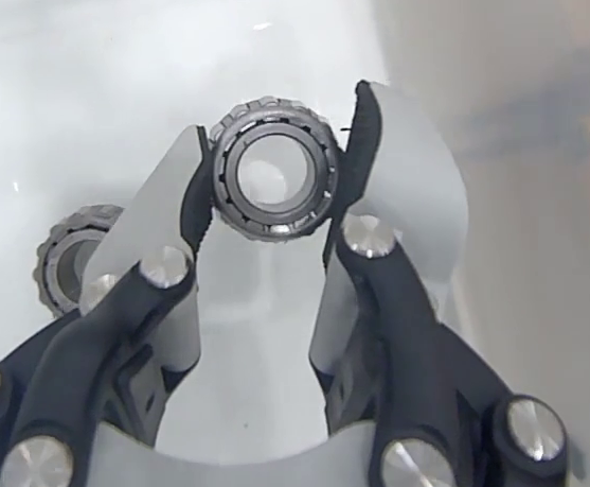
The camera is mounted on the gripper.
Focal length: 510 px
range to pixel x=55, y=12	15.5 cm
pixel x=378, y=295 vs pixel x=489, y=18 closest	pixel x=378, y=295
measured distance pixel x=489, y=18 to pixel x=55, y=12	13.8 cm
pixel x=278, y=273 depth value	17.1 cm
nearer to lens (pixel x=60, y=431 / pixel x=124, y=87)	pixel x=60, y=431
pixel x=269, y=76 camera range	16.3 cm
direct distance pixel x=269, y=76–pixel x=378, y=295	10.2 cm
measured distance pixel x=60, y=431 to pixel x=124, y=87	12.3 cm
